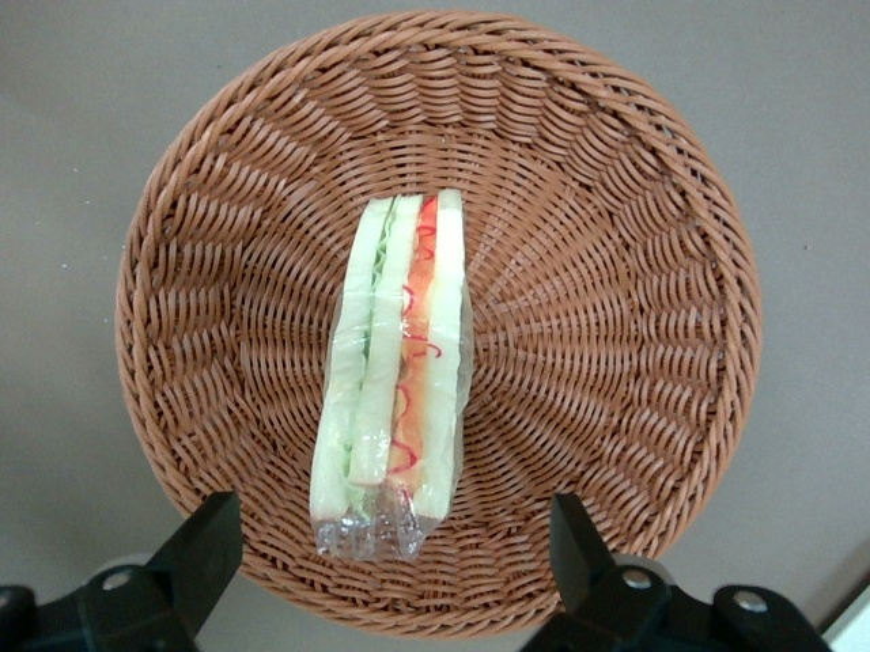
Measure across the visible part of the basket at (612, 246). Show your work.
Actual span ≈ 29.0 cm
Opposite edges: (158, 479), (710, 165)
Apparent span = √((710 − 158)² + (479 − 165)²) = 635 px
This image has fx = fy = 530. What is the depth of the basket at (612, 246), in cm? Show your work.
Distance from the camera = focal length × actual span ÷ apparent span = 530 × 29.0 ÷ 635 = 24.2 cm
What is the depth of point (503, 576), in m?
0.275
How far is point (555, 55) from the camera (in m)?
0.212
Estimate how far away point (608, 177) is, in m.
0.248
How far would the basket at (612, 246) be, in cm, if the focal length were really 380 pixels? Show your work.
Distance from the camera = focal length × actual span ÷ apparent span = 380 × 29.0 ÷ 635 = 17.4 cm
